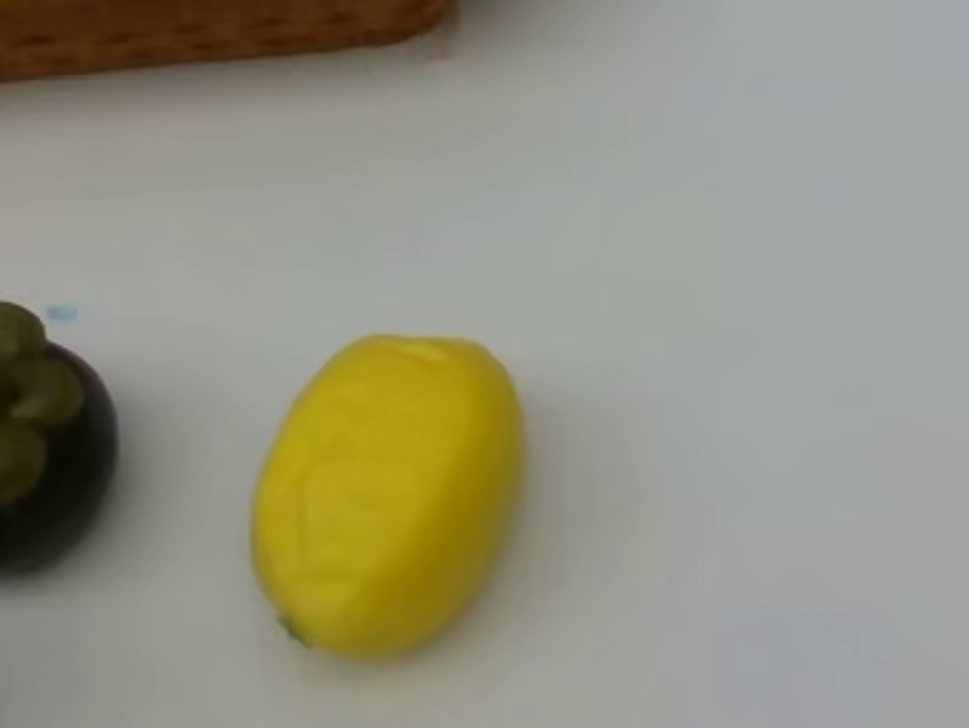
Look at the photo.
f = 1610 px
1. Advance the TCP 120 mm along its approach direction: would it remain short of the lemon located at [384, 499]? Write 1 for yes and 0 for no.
1
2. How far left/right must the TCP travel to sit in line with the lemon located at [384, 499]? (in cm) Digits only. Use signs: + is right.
-4.2
